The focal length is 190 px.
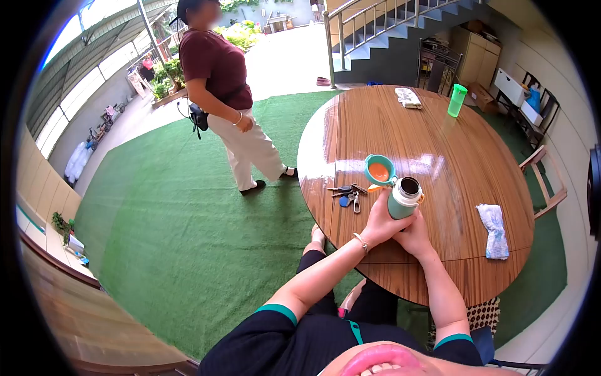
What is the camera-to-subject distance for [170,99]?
9.822 feet

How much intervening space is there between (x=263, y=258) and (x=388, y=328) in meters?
1.013

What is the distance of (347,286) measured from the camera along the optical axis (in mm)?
1055

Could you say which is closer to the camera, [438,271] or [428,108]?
[438,271]

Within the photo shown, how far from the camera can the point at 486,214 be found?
0.405m

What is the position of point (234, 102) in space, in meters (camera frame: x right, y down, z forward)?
(-0.348, -0.416, 0.772)

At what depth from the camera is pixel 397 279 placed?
1.276 ft

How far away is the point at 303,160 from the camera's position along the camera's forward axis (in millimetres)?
635

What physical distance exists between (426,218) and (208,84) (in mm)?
915

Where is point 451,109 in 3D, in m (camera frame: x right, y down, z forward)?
(0.674, -0.397, 0.664)

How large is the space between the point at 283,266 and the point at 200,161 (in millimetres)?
1421

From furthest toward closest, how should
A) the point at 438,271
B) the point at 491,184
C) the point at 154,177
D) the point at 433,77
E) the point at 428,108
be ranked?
the point at 154,177, the point at 433,77, the point at 428,108, the point at 491,184, the point at 438,271

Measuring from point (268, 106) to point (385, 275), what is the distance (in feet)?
6.986

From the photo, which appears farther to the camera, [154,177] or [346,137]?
[154,177]

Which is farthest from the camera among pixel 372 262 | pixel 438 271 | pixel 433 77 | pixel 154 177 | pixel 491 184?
pixel 154 177

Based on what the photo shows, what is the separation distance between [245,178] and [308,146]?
0.812 meters

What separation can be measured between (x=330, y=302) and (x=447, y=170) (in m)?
0.610

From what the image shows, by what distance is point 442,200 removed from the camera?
47.8 cm

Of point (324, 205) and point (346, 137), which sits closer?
point (324, 205)

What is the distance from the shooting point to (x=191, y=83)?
542 mm

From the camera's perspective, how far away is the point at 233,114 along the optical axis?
2.358ft

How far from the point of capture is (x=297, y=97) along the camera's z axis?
2.057 meters

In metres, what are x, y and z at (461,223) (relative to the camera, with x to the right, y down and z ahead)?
(0.445, 0.091, 0.430)
